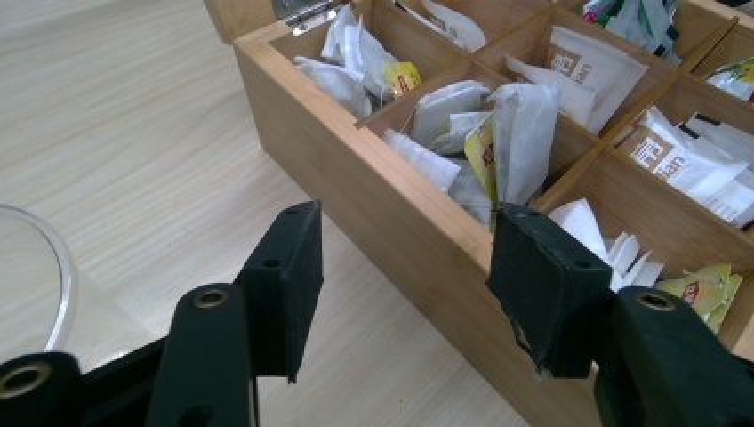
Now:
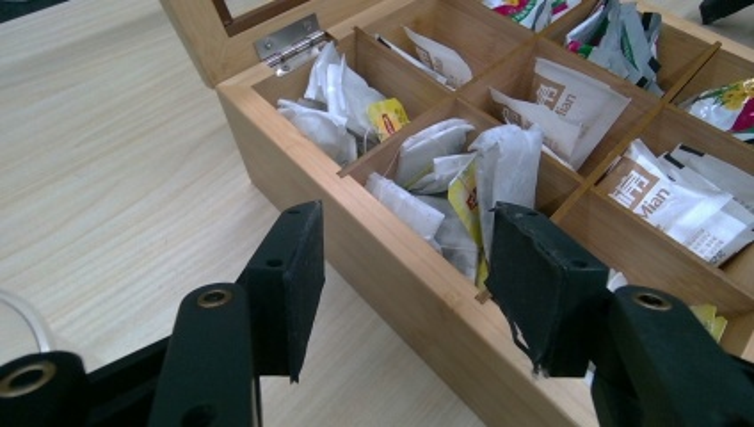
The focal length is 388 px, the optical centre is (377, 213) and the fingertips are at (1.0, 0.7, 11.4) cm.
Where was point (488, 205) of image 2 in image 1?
[504, 158]
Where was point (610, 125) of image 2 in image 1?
[627, 94]
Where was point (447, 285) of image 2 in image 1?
[463, 231]
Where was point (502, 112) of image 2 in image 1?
[517, 79]
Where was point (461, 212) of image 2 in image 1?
[477, 167]
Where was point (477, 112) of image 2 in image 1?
[493, 75]
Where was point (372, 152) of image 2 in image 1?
[389, 106]
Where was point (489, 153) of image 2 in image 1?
[508, 103]
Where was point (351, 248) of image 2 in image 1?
[364, 203]
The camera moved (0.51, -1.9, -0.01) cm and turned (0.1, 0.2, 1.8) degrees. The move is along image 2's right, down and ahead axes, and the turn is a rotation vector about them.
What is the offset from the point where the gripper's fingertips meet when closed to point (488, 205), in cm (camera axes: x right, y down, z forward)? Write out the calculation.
In image 1: (504, 158)
Lens distortion: small
Without the rotation = (504, 158) rotated by (-0.1, -0.2, -1.8) degrees = (501, 155)
Shift in y = 155 - 205 = -50 px
Pixels from centre = 155 - 213 = -58 px
Depth = (focal length * move down - pixels from centre * move ahead) / shift = (388 * (-1.9) - (-58) * (-0.01)) / (-50) = (-737.2 - 0.58) / (-50) = -737.78 / (-50) = 14.8 cm
Right of the camera = (x - centre x) * depth / focal length = (488 - 377) * 14.8 / 388 = 4.2 cm
Down from the camera = (y - centre y) * depth / focal length = (205 - 213) * 14.8 / 388 = -0.3 cm
From the fingertips = (right, down, depth) - fingertips = (4.2, -0.3, 14.8) - (1.0, 0.7, 11.4) = (3.2, -1.0, 3.4) cm
Between the fingers? no
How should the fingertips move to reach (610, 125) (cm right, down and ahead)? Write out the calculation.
In image 1: (627, 94)
Lens distortion: small
Without the rotation = (627, 94) rotated by (-0.1, -0.2, -1.8) degrees = (621, 87)
Shift in y = 87 - 125 = -38 px
Pixels from centre = 87 - 213 = -126 px
Depth = (focal length * move down - pixels from centre * move ahead) / shift = (388 * (-1.9) - (-126) * (-0.01)) / (-38) = (-737.2 - 1.26) / (-38) = -738.46 / (-38) = 19.4 cm
Right of the camera ~ 11.8 cm
Down from the camera ~ -4.5 cm
From the fingertips = (right, down, depth) - fingertips = (11.8, -4.5, 19.4) - (1.0, 0.7, 11.4) = (10.8, -5.2, 8.0) cm
Between the fingers? no
